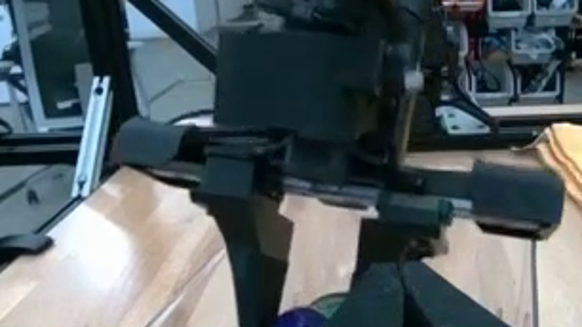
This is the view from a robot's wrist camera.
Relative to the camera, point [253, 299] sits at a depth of twenty-five centimetres.
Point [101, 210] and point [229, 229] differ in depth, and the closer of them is point [229, 229].
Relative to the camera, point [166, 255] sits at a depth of fifty-two centimetres.
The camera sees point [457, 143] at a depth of sixty-eight centimetres.
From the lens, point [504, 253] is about forty-six centimetres away.
